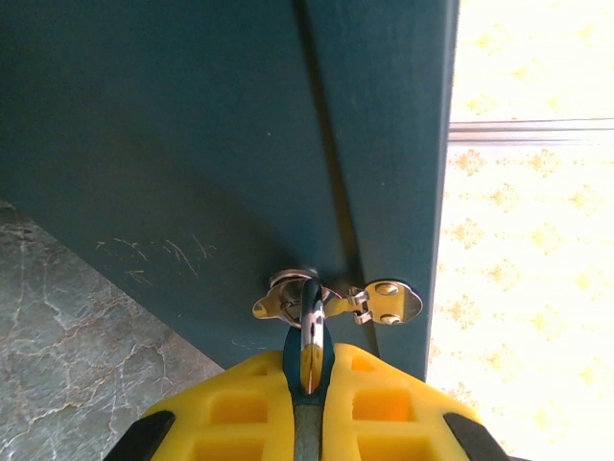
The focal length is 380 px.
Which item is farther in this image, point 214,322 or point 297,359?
point 214,322

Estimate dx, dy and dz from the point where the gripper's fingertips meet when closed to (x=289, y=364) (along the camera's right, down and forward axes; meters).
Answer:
(-0.004, -0.005, -0.010)

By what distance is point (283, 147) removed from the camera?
64 mm

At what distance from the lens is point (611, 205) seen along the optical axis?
619 mm

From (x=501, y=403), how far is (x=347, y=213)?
64.3 centimetres

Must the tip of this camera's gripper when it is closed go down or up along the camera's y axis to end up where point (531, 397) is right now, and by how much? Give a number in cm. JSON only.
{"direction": "down", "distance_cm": 21.7}

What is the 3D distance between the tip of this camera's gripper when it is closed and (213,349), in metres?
0.068

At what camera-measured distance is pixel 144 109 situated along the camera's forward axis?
63 mm

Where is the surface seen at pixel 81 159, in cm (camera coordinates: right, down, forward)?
(-4.5, -1.4, 7.6)

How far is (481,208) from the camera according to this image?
2.234 feet

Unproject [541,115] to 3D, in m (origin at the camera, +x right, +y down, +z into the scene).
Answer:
(0.424, -0.205, 0.662)

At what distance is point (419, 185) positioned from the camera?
64mm

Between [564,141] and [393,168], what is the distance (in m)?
0.767

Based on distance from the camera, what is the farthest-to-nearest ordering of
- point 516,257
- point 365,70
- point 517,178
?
point 517,178, point 516,257, point 365,70

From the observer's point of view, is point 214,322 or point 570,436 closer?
point 214,322

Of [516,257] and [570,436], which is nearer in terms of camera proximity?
[570,436]

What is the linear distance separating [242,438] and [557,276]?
2.290 feet

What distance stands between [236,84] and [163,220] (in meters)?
0.042

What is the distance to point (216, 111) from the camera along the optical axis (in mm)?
61

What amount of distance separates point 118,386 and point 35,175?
82mm

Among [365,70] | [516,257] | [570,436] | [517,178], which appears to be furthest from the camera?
[517,178]

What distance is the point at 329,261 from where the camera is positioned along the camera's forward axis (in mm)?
85

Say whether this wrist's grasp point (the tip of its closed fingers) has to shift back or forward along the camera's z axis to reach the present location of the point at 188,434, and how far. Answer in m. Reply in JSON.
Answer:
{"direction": "back", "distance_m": 0.036}

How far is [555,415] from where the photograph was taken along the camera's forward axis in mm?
551

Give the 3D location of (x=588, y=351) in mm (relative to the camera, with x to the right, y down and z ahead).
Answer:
(433, 181, 565)

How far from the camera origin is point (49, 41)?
0.056m

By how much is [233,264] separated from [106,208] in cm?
3.2
